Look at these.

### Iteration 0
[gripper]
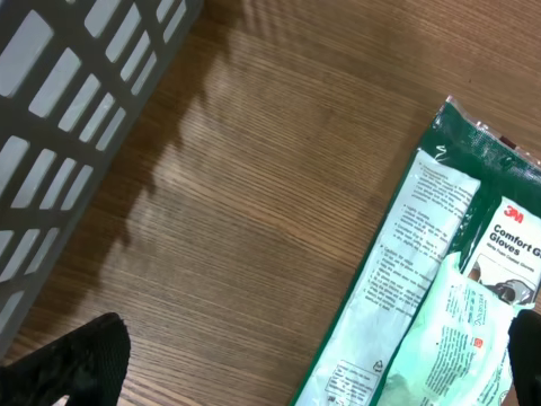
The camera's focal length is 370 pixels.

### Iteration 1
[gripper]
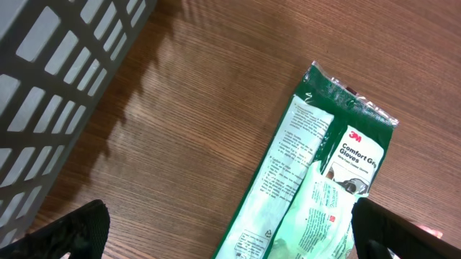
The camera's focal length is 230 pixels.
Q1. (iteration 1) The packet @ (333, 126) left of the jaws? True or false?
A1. false

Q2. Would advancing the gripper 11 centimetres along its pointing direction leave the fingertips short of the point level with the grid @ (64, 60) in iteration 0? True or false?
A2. false

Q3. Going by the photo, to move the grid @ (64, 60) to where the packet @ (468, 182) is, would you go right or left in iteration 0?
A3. right

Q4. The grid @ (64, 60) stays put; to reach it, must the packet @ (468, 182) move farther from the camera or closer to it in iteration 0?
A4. closer

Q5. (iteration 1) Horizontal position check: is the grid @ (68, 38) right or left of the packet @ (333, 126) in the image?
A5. left

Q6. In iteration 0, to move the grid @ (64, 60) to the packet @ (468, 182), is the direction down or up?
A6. down

